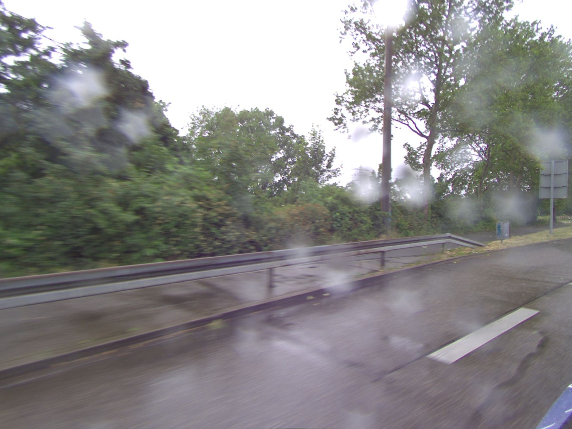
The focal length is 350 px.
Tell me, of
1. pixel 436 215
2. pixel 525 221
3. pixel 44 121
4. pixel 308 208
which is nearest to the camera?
pixel 44 121

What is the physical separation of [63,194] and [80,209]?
43 centimetres

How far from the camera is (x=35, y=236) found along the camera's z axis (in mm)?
6817

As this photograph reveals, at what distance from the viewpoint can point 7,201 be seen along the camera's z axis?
23.4 feet

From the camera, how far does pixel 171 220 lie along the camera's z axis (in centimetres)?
855

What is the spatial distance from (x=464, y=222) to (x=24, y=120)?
78.3 ft

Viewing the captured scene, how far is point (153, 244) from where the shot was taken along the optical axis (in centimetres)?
819

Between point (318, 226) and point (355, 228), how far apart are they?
1942 millimetres

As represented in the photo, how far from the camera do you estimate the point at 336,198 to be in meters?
15.0

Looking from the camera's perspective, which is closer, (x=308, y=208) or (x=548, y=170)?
(x=308, y=208)

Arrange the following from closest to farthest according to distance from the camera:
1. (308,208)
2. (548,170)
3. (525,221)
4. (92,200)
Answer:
(92,200) < (308,208) < (548,170) < (525,221)

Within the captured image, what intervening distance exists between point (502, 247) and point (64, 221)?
14.7 m

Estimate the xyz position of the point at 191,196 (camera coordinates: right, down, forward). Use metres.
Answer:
(-2.53, -0.48, 9.59)

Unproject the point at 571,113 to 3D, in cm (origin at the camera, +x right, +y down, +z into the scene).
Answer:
(2508, -849, 3038)

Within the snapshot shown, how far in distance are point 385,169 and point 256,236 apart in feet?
28.0

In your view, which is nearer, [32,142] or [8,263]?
[8,263]

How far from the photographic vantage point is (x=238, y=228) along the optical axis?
412 inches

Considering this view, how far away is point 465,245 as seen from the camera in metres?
14.4

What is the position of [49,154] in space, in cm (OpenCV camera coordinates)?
(-626, -152, 955)

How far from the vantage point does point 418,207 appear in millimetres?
20898

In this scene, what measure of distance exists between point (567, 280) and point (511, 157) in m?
38.3

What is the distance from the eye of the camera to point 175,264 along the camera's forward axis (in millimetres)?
8554

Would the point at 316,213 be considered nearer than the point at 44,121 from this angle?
No
